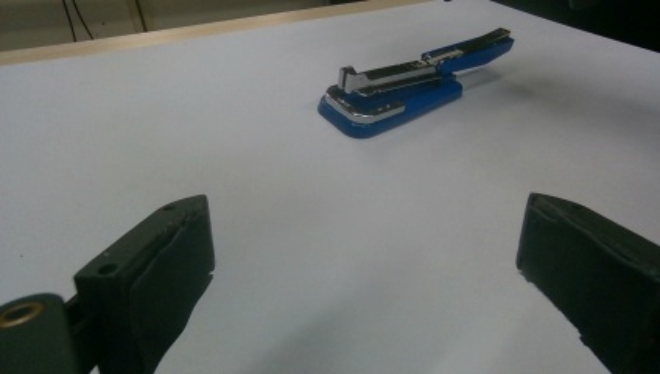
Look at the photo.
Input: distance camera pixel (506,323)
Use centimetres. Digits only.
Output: 15.8
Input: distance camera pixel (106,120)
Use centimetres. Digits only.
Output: 24.6
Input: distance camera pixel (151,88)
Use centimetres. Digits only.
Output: 28.4
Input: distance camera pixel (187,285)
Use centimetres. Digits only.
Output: 7.9
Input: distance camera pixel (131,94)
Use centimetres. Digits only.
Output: 27.5
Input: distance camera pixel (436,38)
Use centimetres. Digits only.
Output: 41.8
